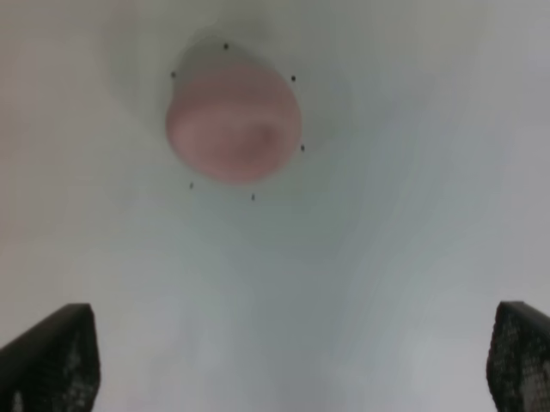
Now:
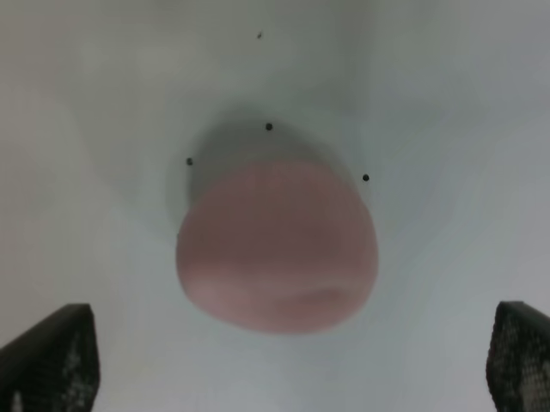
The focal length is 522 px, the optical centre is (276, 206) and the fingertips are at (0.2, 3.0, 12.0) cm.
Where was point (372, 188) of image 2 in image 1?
[298, 85]
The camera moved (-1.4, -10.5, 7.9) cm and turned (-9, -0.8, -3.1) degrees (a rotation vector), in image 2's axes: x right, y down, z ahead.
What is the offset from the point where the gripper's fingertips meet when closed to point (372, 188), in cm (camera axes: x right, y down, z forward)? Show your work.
Match in image 1: (298, 85)
Lens distortion: small
With the camera's turn undone = (298, 85) rotated by (9, 0.8, 3.1) degrees = (316, -4)
Shift in y = -4 - 188 = -192 px
Pixels from centre = -4 - 206 = -210 px
Depth = (focal length * move down - pixels from centre * move ahead) / shift = (522 * (-10.5) - (-210) * 7.9) / (-192) = (-5481 - (-1659)) / (-192) = -3822 / (-192) = 19.9 cm
Right of the camera = (x - centre x) * depth / focal length = (372 - 276) * 19.9 / 522 = 3.7 cm
Down from the camera = (y - centre y) * depth / focal length = (188 - 206) * 19.9 / 522 = -0.7 cm
Offset = (right, down, depth) - fingertips = (3.7, -0.7, 19.9) - (0.2, 3.0, 12.0) = (3.5, -3.7, 7.9) cm
Between the fingers? no
